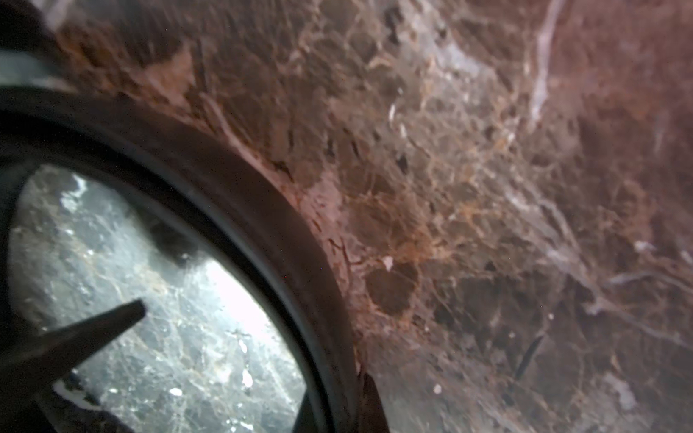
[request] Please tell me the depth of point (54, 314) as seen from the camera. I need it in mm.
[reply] 98
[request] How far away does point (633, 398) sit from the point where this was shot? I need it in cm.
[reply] 9
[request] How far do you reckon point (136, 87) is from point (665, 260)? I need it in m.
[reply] 0.16
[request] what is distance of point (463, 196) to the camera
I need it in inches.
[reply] 3
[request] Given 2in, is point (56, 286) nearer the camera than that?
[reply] No.
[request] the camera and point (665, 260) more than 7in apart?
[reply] No.
